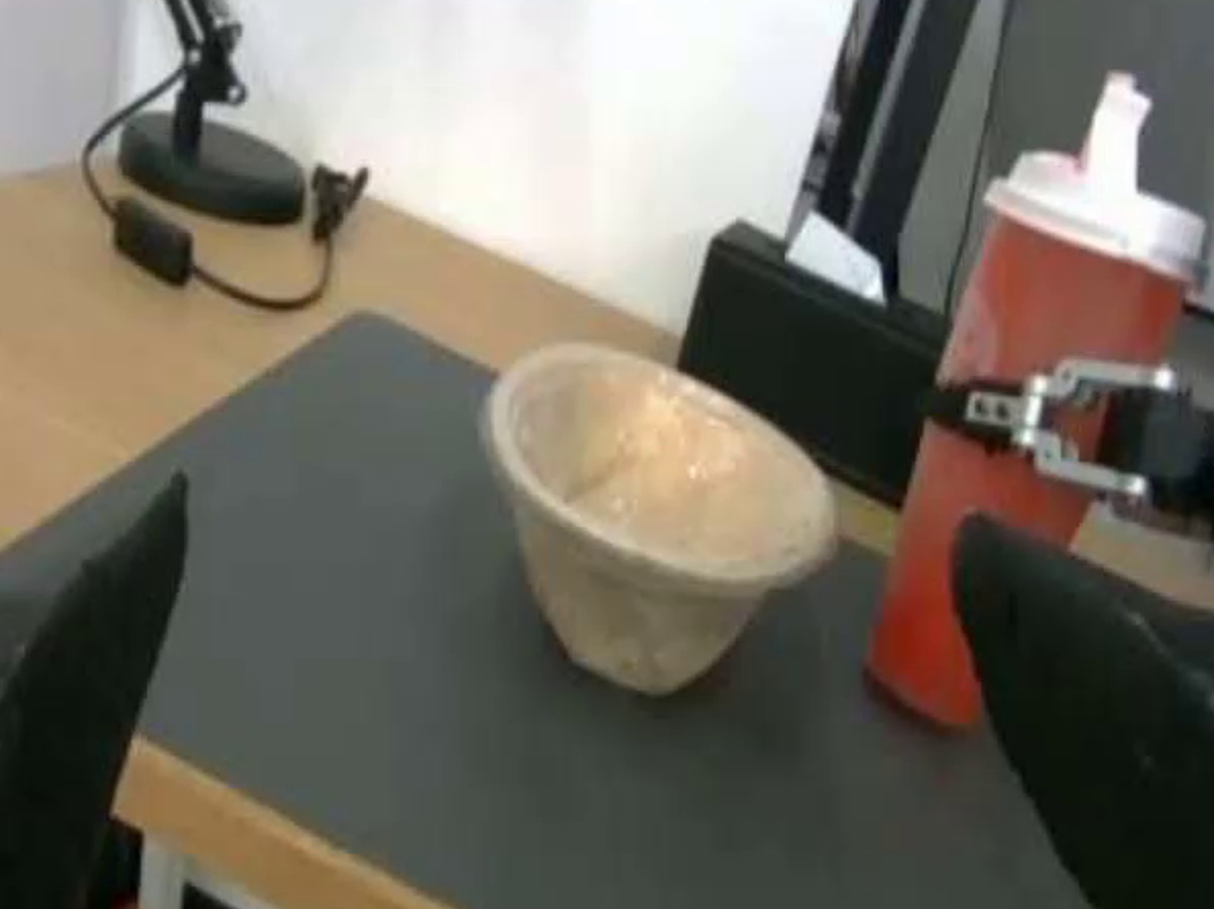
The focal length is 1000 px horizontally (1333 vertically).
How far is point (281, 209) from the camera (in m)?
0.775
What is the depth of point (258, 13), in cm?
94.6
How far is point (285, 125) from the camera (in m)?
0.964
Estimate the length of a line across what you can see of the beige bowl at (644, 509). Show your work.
Actual size ≈ 13.8 cm
Edges: (514, 367), (746, 620)
Size in the image = √((746 - 514)² + (620 - 367)²) = 343 px
